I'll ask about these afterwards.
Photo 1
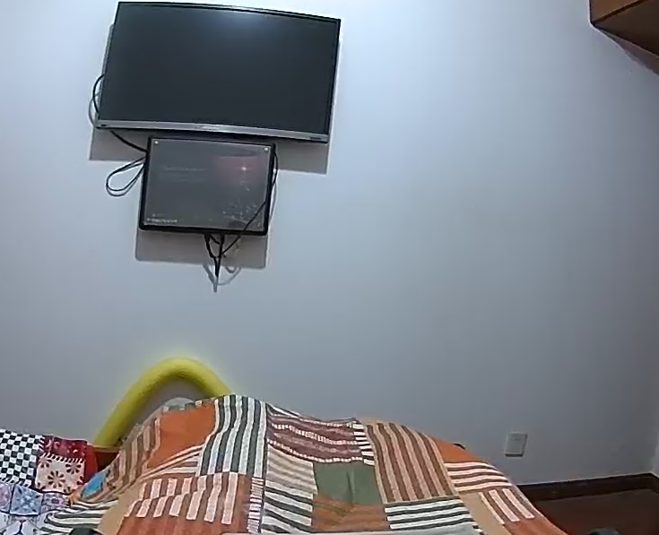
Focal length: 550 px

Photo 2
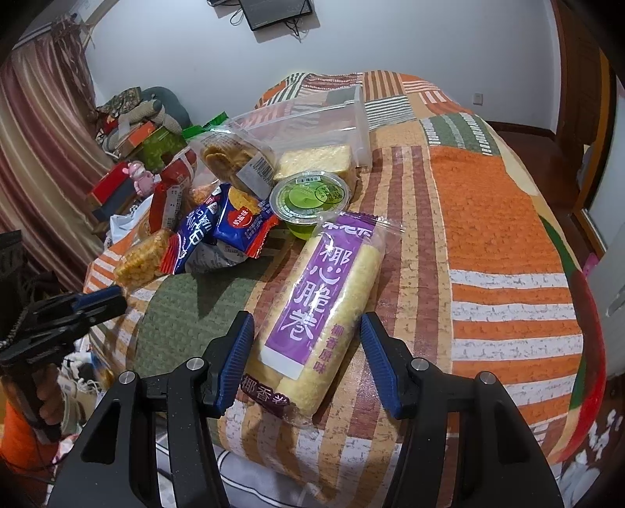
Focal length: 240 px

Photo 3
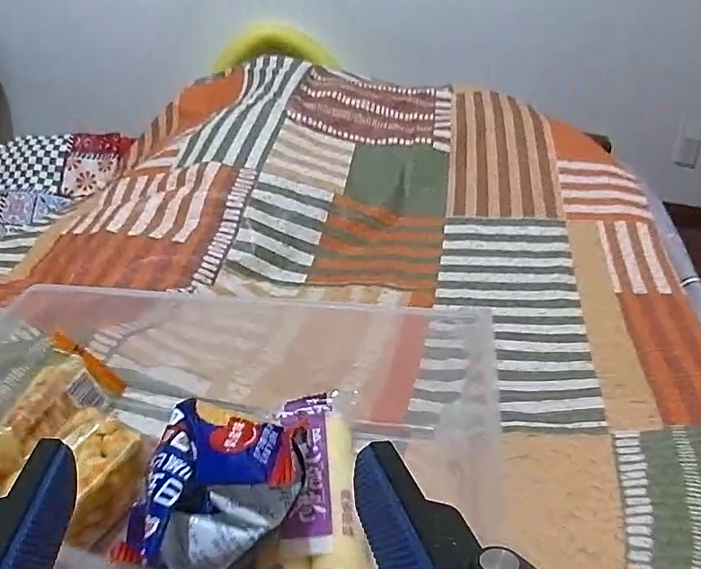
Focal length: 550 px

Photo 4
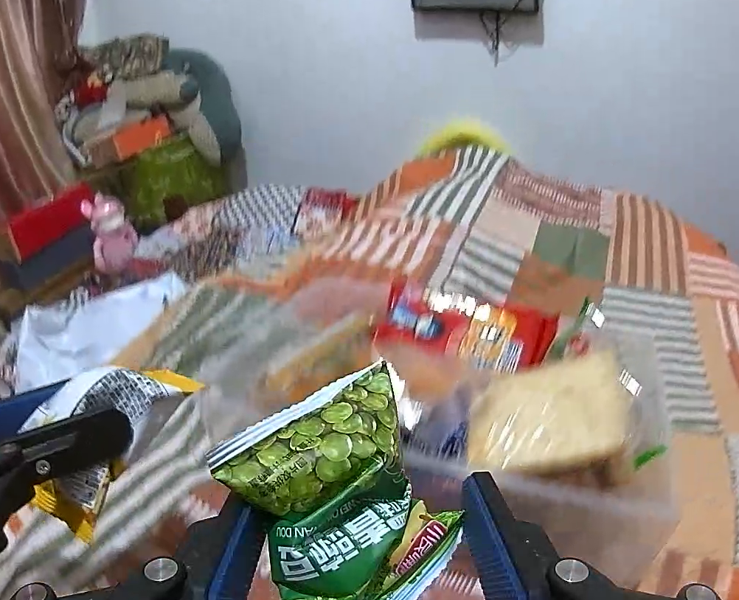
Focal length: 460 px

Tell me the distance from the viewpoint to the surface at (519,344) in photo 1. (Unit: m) ~1.92 m
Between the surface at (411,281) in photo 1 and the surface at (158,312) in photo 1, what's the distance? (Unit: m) ~0.82 m
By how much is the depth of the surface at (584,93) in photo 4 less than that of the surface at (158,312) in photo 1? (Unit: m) 0.43 m
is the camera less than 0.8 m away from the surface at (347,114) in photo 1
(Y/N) N
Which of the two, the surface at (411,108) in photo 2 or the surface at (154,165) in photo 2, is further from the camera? the surface at (154,165) in photo 2
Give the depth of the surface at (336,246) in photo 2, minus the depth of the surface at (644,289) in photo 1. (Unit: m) -1.92 m
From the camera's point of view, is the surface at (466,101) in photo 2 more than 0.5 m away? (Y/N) Y
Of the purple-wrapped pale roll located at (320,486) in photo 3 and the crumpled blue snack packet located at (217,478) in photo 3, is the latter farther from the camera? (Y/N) N
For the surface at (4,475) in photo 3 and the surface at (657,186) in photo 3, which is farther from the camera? the surface at (657,186) in photo 3
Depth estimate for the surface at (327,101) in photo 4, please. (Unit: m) ~1.54 m
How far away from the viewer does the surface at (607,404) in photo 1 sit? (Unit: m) ~2.03 m
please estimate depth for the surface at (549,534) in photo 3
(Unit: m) ~0.22 m
